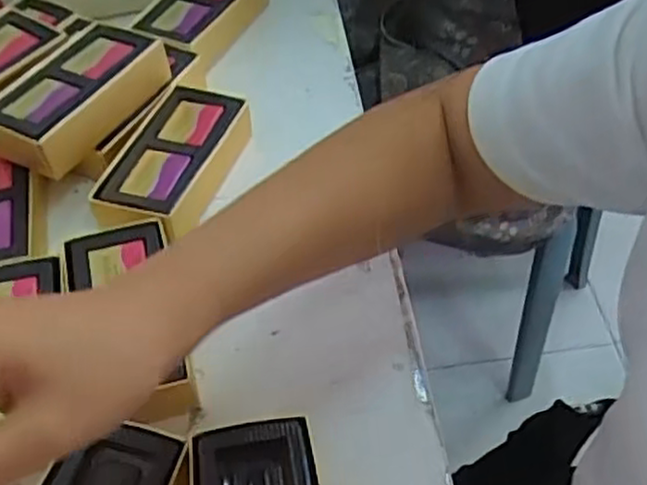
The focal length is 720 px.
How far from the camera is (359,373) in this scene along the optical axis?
0.393 metres

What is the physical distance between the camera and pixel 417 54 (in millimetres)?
824

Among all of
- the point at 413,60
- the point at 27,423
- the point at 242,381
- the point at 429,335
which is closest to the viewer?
the point at 27,423

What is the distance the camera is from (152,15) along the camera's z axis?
1.846ft

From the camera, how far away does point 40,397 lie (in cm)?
22.4

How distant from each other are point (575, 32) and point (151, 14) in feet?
1.132

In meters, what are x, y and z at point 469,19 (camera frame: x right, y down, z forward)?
(0.153, -0.230, 0.769)

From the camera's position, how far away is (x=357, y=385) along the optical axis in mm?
387

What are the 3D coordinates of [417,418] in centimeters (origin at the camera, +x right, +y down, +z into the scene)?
(5.0, 9.3, 37.3)

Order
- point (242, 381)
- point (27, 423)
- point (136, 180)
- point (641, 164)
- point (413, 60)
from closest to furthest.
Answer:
point (27, 423)
point (641, 164)
point (242, 381)
point (136, 180)
point (413, 60)

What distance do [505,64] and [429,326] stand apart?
2.979ft

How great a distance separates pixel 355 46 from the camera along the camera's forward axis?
2.771 ft

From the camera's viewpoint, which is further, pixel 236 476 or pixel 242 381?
pixel 242 381

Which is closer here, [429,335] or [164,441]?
[164,441]

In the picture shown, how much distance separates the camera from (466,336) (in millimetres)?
1229

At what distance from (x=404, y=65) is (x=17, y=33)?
43.1 cm

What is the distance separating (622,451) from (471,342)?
2.958ft

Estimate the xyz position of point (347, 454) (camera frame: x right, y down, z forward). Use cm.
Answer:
(1.2, 10.9, 36.2)

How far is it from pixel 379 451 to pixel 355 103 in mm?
277

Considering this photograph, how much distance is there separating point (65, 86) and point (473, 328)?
912 mm

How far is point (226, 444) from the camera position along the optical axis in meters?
0.332

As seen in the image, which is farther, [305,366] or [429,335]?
[429,335]

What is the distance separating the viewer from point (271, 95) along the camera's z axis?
1.751 ft
